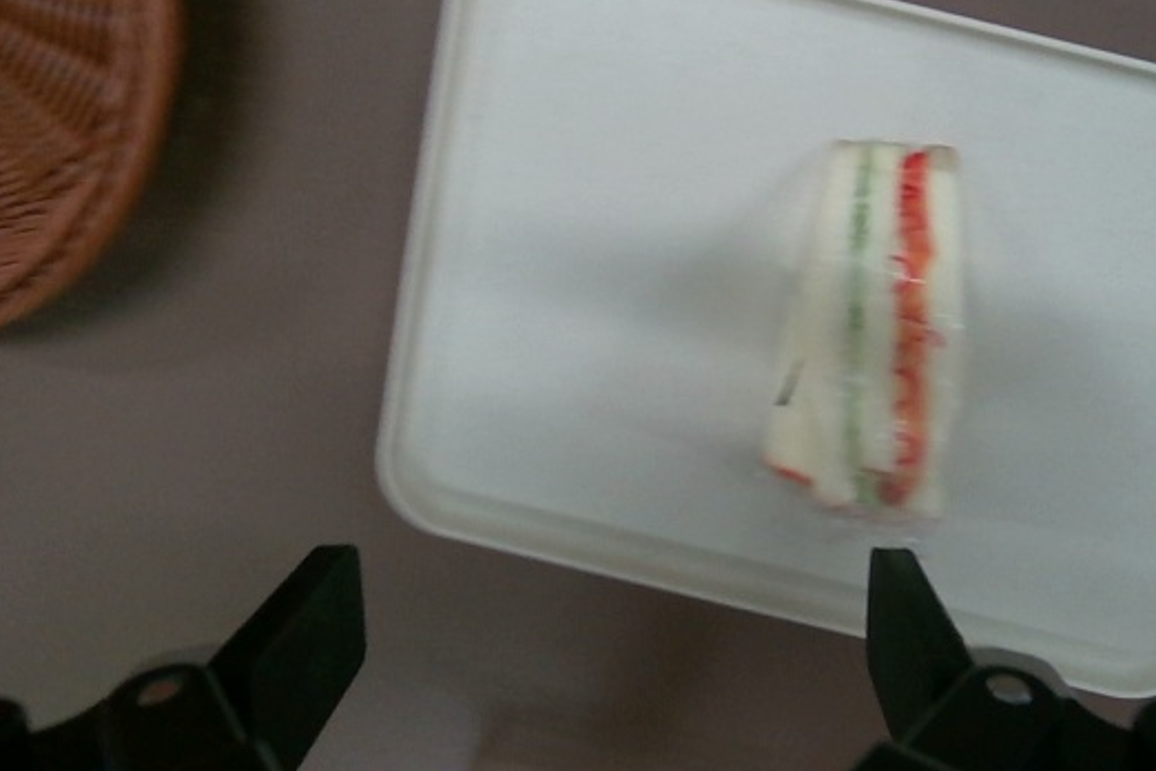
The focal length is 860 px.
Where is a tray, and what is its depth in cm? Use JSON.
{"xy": [594, 184], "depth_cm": 35.5}
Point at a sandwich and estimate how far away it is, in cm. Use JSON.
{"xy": [869, 326], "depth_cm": 30.2}
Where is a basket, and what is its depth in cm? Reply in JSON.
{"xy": [60, 32], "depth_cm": 34.0}
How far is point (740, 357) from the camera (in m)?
0.369
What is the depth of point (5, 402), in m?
0.398
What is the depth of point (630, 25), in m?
0.338
